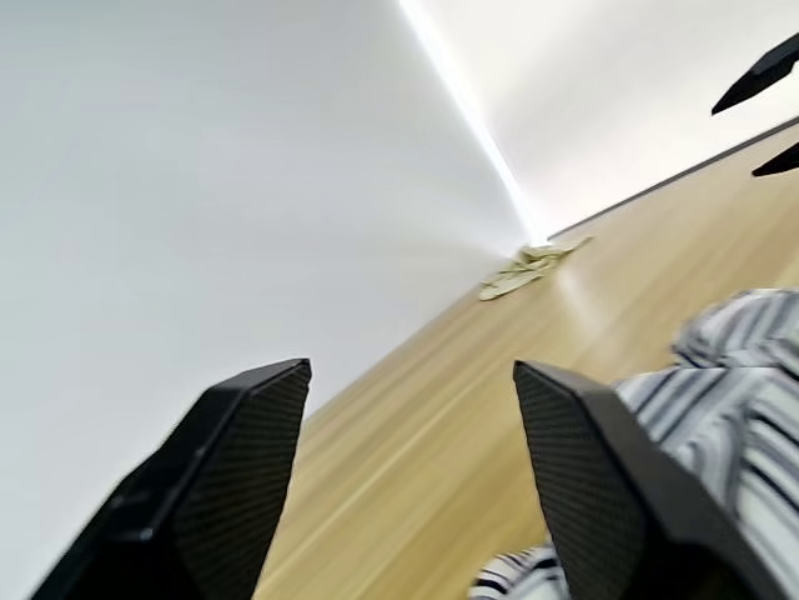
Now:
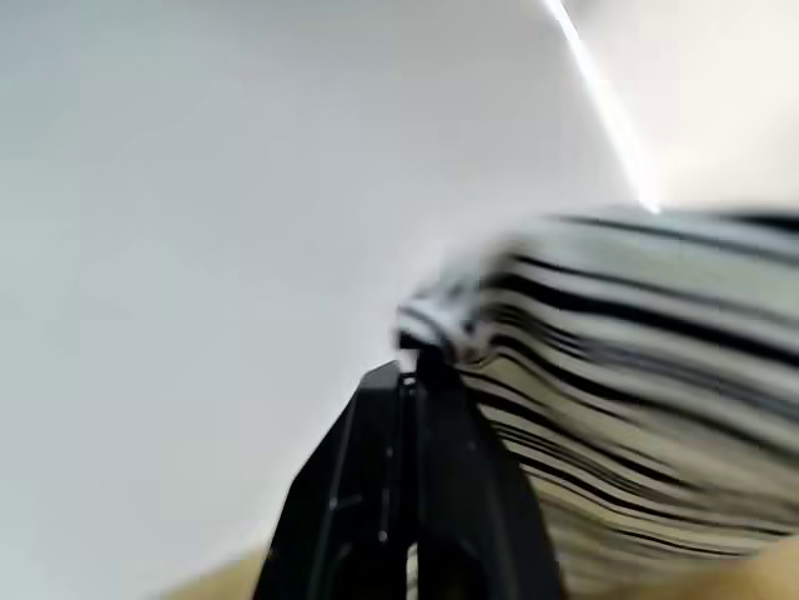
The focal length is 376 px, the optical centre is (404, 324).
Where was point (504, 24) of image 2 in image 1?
out of view
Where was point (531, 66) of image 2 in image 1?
out of view
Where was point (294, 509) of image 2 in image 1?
on the gripper
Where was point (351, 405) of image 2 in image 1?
on the gripper
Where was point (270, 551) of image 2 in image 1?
on the gripper
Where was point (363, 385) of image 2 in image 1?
on the gripper
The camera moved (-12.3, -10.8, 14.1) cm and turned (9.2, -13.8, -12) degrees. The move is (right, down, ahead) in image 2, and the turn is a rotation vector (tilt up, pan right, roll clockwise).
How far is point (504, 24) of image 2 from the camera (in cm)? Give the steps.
In image 1: out of view, so can't triangulate
Depth ~ 84.4 cm
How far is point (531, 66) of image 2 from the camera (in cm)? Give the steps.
In image 1: out of view, so can't triangulate
Depth ~ 85.6 cm
